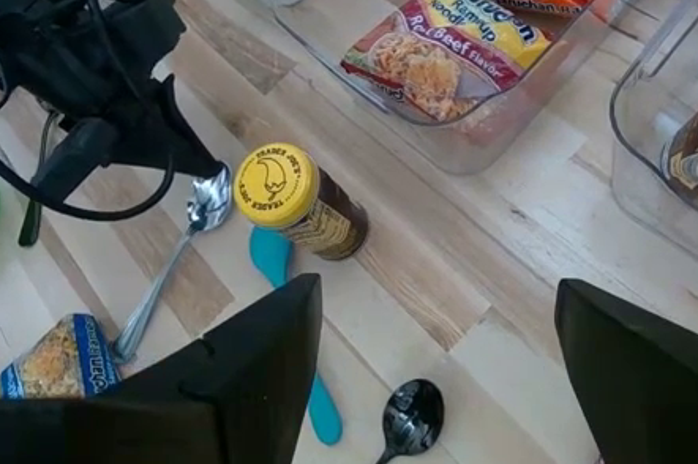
> As the camera sees it, are both 'the gripper isn't left of the spoon at [210, 201]' and 'the spoon at [210, 201] isn't right of the gripper' true?
yes
> When a scanner sweeps this picture from top to bottom, does it reach the spoon at [210, 201] earlier than the handle at [149, 311]?
yes
> Which sideways error, right or left from the camera's view, does the gripper have when the spoon at [210, 201] is the reference?
right
